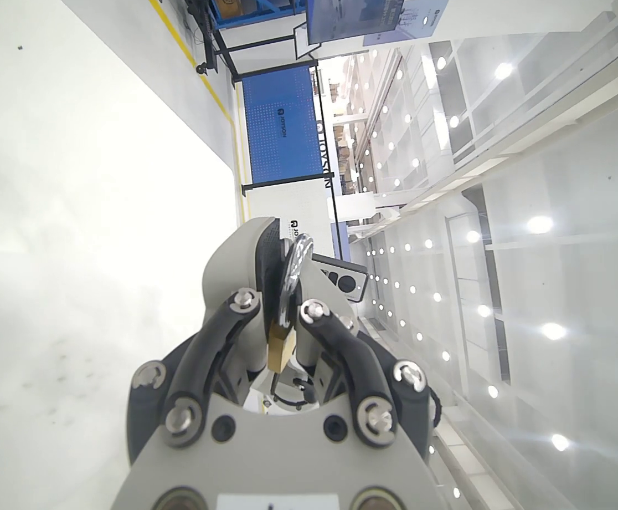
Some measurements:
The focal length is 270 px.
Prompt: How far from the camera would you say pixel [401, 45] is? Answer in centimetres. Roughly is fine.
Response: 322 cm.

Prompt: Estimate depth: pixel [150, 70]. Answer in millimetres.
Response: 1473 mm.

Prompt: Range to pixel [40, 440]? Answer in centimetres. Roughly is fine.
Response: 18 cm.

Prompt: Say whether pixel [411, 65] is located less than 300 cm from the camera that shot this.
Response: No.

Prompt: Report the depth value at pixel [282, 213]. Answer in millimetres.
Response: 3350 mm.

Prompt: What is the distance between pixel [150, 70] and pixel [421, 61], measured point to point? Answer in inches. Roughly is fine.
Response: 210 in.

